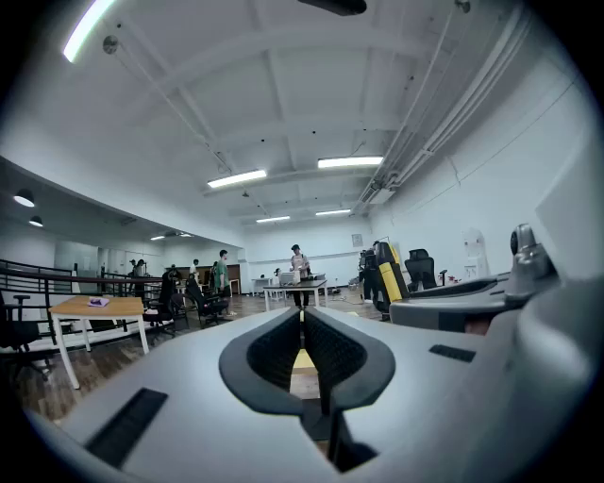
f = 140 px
Along the camera's viewing axis, point (318,248) is 5.37 metres out.
Point (300,166) appears at a camera distance of 3.22 metres.
Point (285,274) is at a depth of 2.79 metres.
In camera coordinates, point (374,208) has a depth of 5.10 metres.
